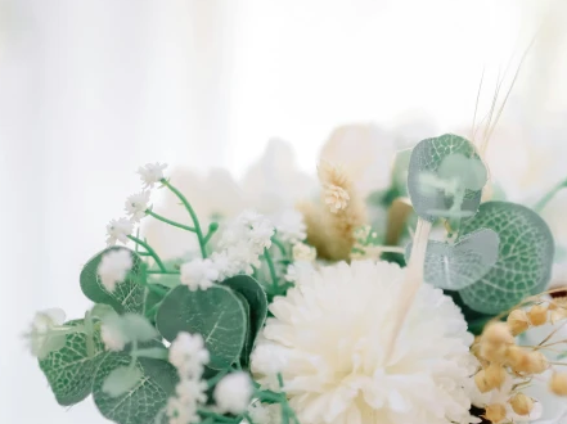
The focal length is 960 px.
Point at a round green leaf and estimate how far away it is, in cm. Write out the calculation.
Pixel: (512, 258)
Edges: (499, 312), (521, 206)
Size in pixels = √((521 - 499)² + (312 - 206)²) = 108 px
Real size ≈ 4.0 cm
Depth = focal length · real size / size in pixels = 960 · 4.0 / 108 = 35.6 cm
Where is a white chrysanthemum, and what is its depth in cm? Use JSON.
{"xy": [368, 377], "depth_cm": 31.8}
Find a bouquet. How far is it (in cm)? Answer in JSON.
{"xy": [409, 352], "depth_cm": 32.2}
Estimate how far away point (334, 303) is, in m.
0.33
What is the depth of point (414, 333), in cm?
32.6
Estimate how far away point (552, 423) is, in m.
0.34
